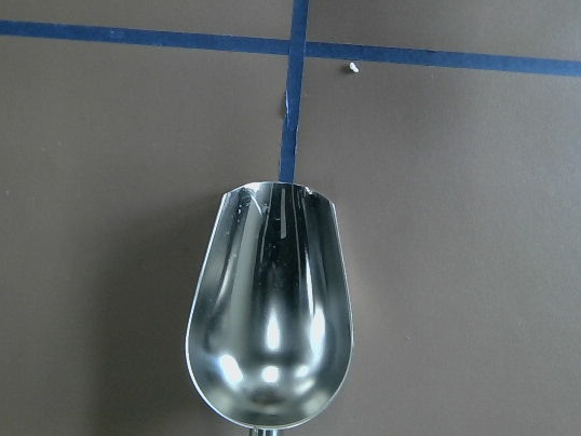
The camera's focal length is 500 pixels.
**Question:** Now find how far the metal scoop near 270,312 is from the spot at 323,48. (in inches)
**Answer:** 6.9in

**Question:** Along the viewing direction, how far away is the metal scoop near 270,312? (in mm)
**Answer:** 308mm

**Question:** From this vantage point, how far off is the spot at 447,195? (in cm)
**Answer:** 32.9cm

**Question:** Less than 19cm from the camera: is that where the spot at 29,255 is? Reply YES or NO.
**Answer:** NO

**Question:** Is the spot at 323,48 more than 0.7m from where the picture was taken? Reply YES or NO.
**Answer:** NO

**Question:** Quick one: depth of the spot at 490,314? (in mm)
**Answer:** 328mm

